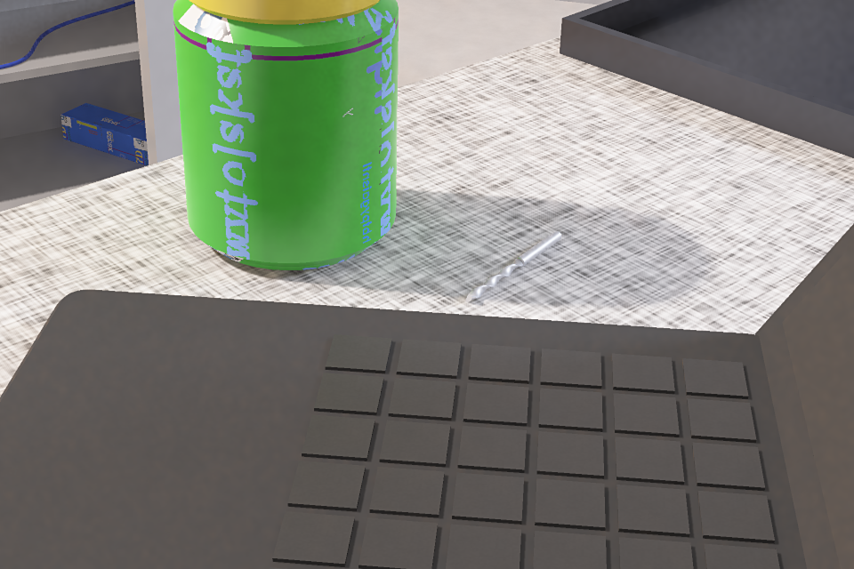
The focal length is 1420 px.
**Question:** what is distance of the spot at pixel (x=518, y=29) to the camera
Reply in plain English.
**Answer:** Looks like 3231 millimetres.

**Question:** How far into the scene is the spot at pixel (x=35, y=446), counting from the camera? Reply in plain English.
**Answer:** The depth is 345 millimetres.

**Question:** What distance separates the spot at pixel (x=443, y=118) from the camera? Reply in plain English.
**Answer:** That's 550 millimetres.

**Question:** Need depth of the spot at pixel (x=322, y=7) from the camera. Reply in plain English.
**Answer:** It's 402 millimetres away.

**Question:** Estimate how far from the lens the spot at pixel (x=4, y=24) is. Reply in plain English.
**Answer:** The camera is 1733 millimetres from the spot at pixel (x=4, y=24).

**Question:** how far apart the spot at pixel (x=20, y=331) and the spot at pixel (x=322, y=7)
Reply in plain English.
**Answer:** Looks like 128 millimetres.

